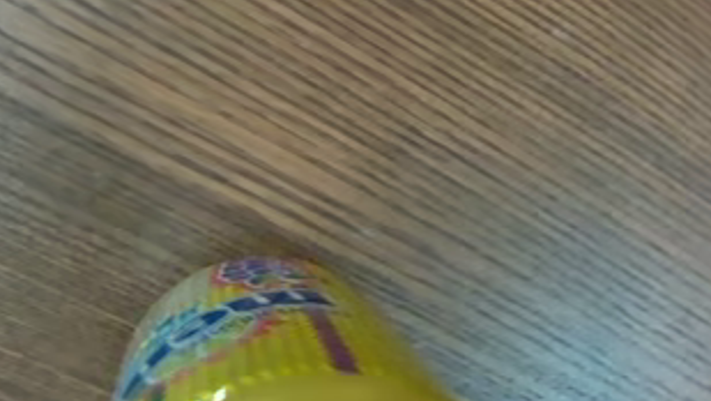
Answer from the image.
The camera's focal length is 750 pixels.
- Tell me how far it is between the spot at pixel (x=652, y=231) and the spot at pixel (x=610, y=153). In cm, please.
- Roughly 2.2 cm.
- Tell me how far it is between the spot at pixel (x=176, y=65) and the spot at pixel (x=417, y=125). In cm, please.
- Roughly 5.2 cm.
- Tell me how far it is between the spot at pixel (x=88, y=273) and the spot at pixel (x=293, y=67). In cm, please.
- Roughly 5.8 cm.
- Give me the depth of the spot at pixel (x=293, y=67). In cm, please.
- Roughly 15.1 cm.
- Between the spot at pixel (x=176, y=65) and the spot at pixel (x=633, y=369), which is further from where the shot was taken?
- The spot at pixel (x=633, y=369).
